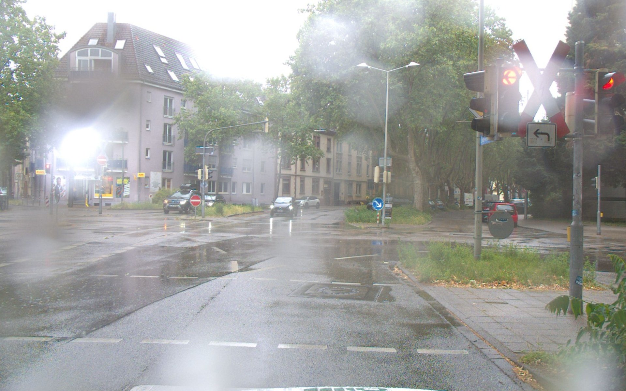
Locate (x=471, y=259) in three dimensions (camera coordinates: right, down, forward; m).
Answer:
(3.25, 1.36, 11.13)

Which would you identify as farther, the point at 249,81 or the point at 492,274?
the point at 249,81

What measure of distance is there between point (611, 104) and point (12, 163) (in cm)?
6318

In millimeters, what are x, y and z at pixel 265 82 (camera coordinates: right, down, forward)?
(-6539, -13051, 65905)

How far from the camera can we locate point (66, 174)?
172ft

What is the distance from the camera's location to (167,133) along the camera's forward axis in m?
56.1

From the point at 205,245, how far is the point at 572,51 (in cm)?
2514

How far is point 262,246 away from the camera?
564 inches

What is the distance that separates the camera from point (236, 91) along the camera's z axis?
57.1 m

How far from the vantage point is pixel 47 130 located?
38204 millimetres

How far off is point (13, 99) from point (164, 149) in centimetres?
1888

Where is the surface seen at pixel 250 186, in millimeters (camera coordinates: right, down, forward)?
(-8841, -718, 68684)

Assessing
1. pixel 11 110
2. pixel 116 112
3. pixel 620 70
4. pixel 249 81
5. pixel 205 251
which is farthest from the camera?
pixel 249 81

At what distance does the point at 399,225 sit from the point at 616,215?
820 inches

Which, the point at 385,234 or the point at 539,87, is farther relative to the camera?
the point at 385,234

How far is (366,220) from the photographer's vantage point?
106ft

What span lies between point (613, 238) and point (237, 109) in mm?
51856

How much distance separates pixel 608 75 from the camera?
6.79 metres

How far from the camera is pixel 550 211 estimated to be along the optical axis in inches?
1846

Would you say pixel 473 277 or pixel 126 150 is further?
pixel 126 150

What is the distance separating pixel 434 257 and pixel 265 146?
179ft

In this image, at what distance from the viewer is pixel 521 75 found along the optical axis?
699cm

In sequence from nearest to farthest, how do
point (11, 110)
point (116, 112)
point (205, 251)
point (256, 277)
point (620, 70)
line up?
point (620, 70), point (256, 277), point (205, 251), point (11, 110), point (116, 112)
